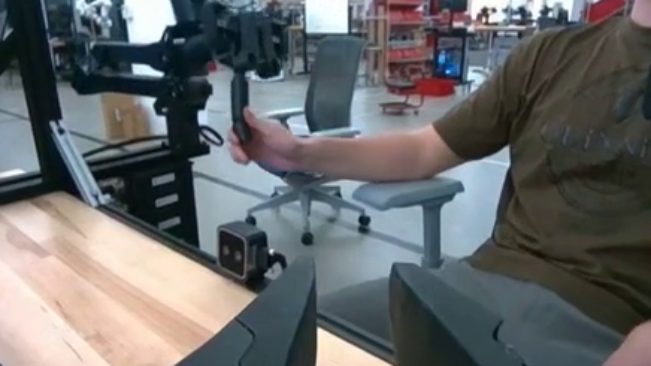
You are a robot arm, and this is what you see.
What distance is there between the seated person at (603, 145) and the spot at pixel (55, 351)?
61.0 cm
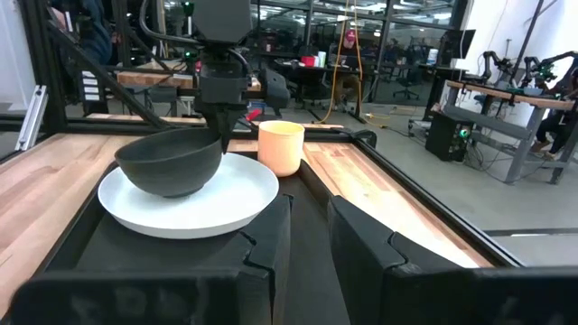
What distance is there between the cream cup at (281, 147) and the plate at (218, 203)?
16.3 cm
